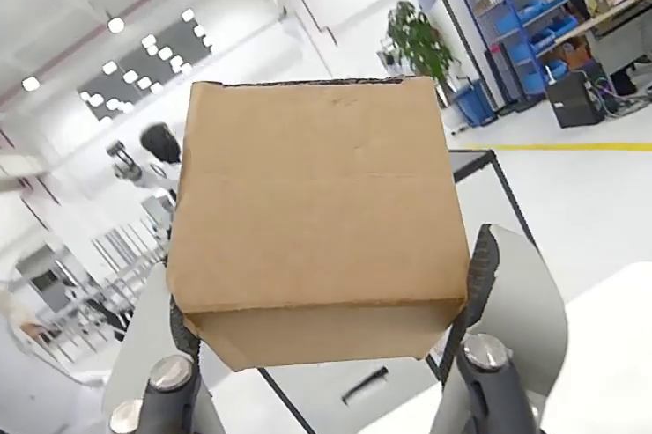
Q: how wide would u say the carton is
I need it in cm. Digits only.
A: 7.9
